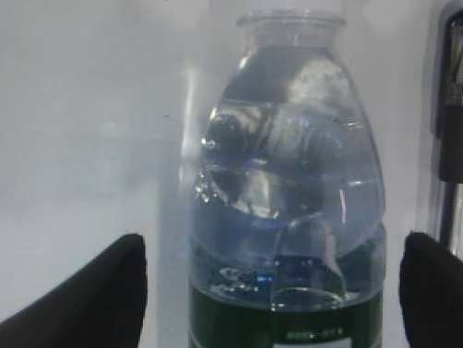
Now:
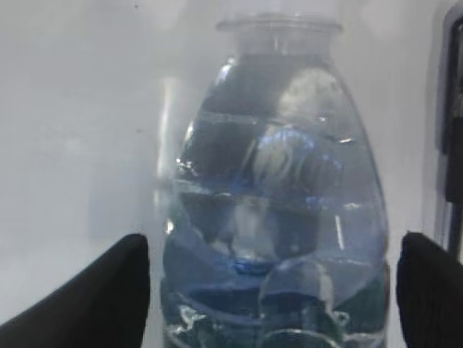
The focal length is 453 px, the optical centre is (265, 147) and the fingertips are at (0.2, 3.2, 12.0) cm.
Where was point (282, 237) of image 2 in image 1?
[292, 202]
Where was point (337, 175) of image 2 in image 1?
[339, 152]
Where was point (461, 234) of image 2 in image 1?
[453, 211]
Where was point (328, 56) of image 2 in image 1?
[333, 48]
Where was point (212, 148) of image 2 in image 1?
[232, 129]
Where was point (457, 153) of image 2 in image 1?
[450, 137]
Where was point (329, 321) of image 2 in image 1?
[333, 271]
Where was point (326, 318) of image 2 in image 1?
[330, 267]
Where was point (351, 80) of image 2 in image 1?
[354, 70]
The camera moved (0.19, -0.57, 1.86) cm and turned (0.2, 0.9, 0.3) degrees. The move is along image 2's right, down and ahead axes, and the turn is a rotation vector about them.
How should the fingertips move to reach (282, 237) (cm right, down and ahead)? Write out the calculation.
In image 1: (292, 202)
Lens distortion: small
Without the rotation = (292, 202) rotated by (-0.2, -0.9, -0.3) degrees = (285, 203)
Parallax in y = 203 − 237 = -34 px
Pixels from centre = 203 − 147 = 56 px
Depth = (focal length × move down − pixels from centre × move ahead) ÷ parallax = (453 × (-0.57) − 56 × 1.86) ÷ (-34) = (-258.21 − 104.16) ÷ (-34) = -362.37 ÷ (-34) = 10.7 cm
Right of the camera = (x − centre x) × depth ÷ focal length = (282 − 265) × 10.7 ÷ 453 = 0.4 cm
Down from the camera = (y − centre y) × depth ÷ focal length = (237 − 147) × 10.7 ÷ 453 = 2.1 cm
Offset = (right, down, depth) − fingertips = (0.4, 2.1, 10.7) − (0.2, 3.2, 12.0) = (0.2, -1.1, -1.3) cm
If I closed now, would that point be between the fingertips? maybe
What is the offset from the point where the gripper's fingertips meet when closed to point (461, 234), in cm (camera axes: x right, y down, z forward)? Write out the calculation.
In image 1: (453, 211)
Lens distortion: small
Without the rotation = (453, 211) rotated by (-0.2, -0.9, -0.3) degrees = (445, 211)
Parallax in y = 211 − 234 = -23 px
Pixels from centre = 211 − 147 = 64 px
Depth = (focal length × move down − pixels from centre × move ahead) ÷ parallax = (453 × (-0.57) − 64 × 1.86) ÷ (-23) = (-258.21 − 119.04) ÷ (-23) = -377.25 ÷ (-23) = 16.4 cm
Right of the camera = (x − centre x) × depth ÷ focal length = (461 − 265) × 16.4 ÷ 453 = 7.1 cm
Down from the camera = (y − centre y) × depth ÷ focal length = (234 − 147) × 16.4 ÷ 453 = 3.1 cm
Offset = (right, down, depth) − fingertips = (7.1, 3.1, 16.4) − (0.2, 3.2, 12.0) = (6.9, -0.1, 4.4) cm
If I closed now, would that point be between the fingertips? no
